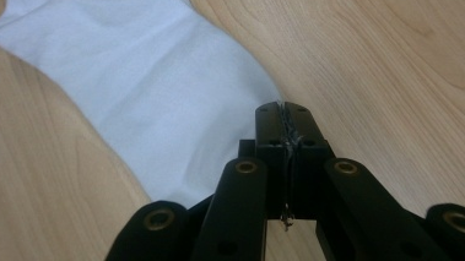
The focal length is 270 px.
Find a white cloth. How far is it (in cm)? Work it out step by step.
Position in the image: (168, 86)
Endpoints: (82, 112), (189, 5)
Size in pixels = √((189 − 82)² + (112 − 5)²) = 151 px
Actual size ≈ 9.2 cm
Depth = focal length × actual size ÷ size in pixels = 270 × 9.2 ÷ 151 = 16.5 cm
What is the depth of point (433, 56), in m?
0.18
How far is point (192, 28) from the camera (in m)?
0.17
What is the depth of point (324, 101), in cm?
16.7
